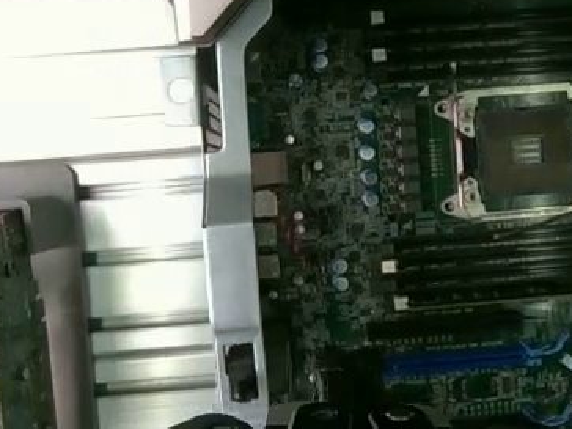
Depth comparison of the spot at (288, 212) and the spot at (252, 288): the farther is the spot at (288, 212).
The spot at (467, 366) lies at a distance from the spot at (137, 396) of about 19.6 centimetres.
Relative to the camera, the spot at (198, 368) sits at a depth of 37.7 centimetres.
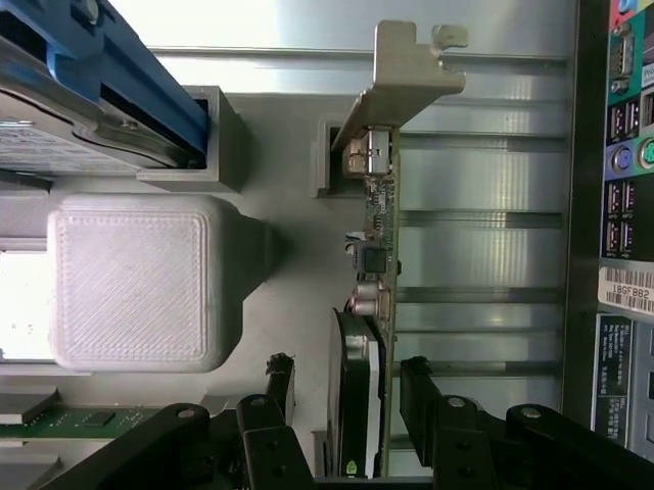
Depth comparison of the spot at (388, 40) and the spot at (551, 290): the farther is the spot at (551, 290).
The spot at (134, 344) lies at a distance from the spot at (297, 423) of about 16.4 centimetres.
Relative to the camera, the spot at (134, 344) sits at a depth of 6.1 centimetres.
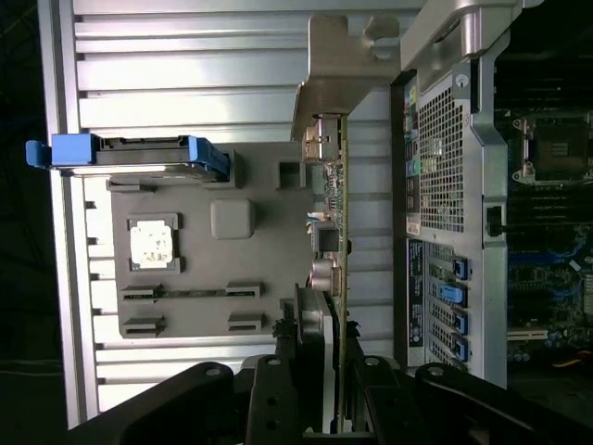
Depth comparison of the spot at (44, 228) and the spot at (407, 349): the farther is the spot at (44, 228).
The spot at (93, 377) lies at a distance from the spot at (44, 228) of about 104.5 centimetres.
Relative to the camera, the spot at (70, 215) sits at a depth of 40.0 centimetres.
